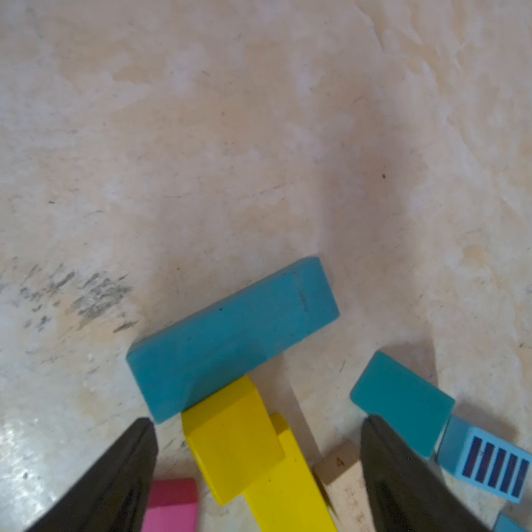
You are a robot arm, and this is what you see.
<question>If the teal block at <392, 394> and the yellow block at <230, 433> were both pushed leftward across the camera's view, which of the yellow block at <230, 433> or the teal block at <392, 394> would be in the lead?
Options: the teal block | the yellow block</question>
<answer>the yellow block</answer>
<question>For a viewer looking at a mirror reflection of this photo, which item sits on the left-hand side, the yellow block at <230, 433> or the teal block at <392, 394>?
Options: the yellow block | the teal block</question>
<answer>the teal block</answer>
